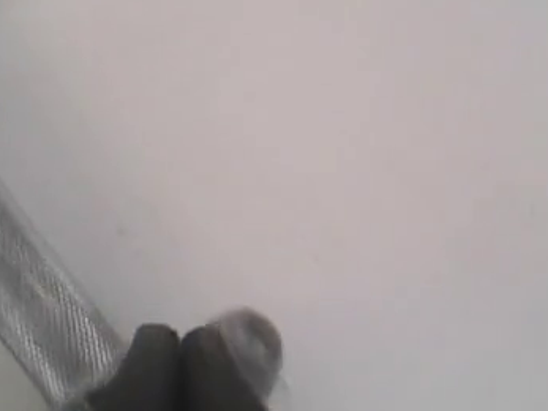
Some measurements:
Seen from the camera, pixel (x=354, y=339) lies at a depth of 281 mm.
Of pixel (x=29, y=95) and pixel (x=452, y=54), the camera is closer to pixel (x=29, y=95).
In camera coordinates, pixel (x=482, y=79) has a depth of 332 mm.
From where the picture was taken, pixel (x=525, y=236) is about 316 mm away.
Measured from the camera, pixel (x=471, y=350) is 294 mm away.
